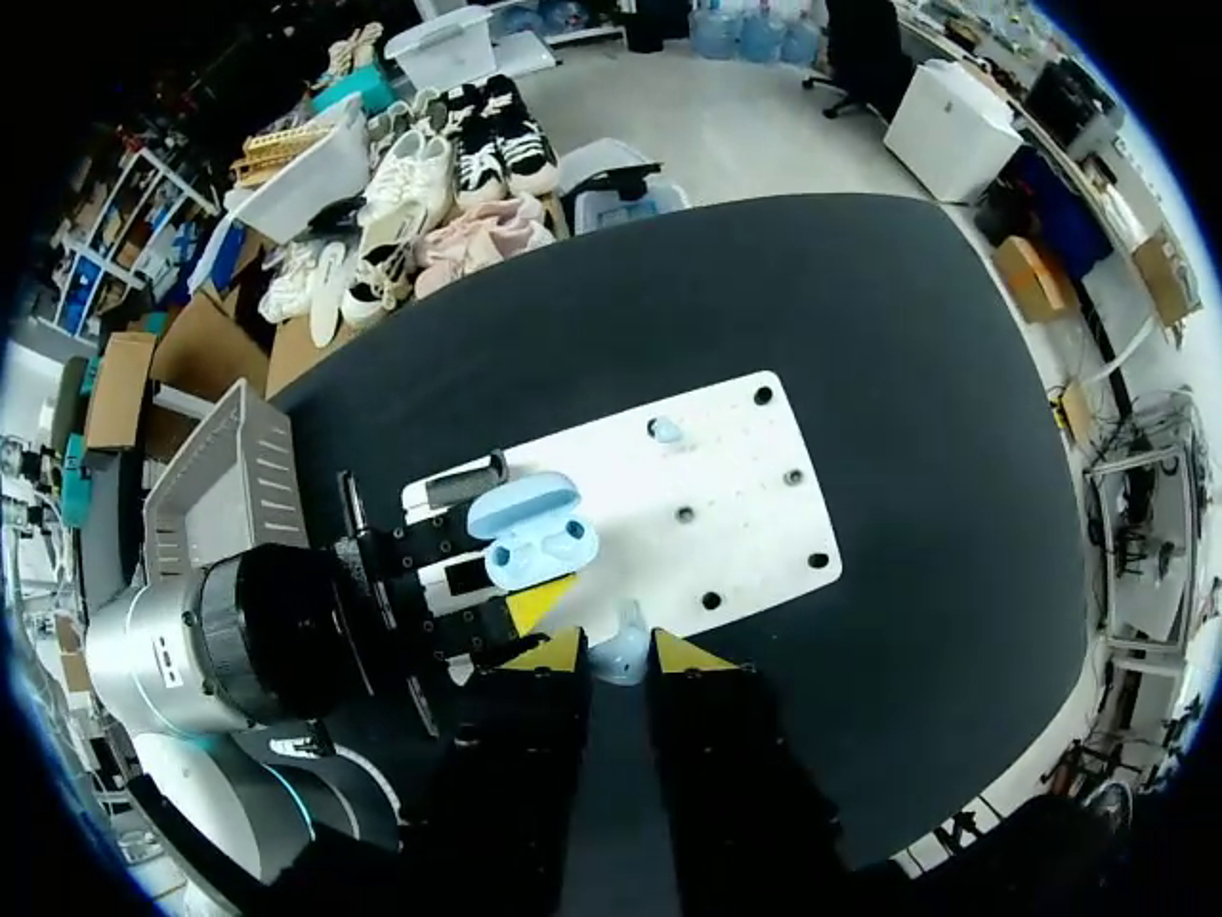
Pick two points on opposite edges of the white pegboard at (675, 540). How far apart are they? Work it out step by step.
Real span: about 15.7 cm
Endpoints: (636, 409), (702, 629)
Span in pixels = sqrt((702 - 636)^2 + (629 - 409)^2) = 230 px
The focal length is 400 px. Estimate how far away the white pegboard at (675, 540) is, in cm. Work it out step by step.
Depth = focal length * real span / span in pixels = 400 * 15.7 / 230 = 27.3 cm
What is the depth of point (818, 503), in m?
0.258
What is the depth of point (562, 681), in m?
0.079
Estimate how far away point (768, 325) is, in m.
0.288
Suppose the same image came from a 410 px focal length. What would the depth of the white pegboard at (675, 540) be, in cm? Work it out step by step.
Depth = focal length * real span / span in pixels = 410 * 15.7 / 230 = 28.0 cm
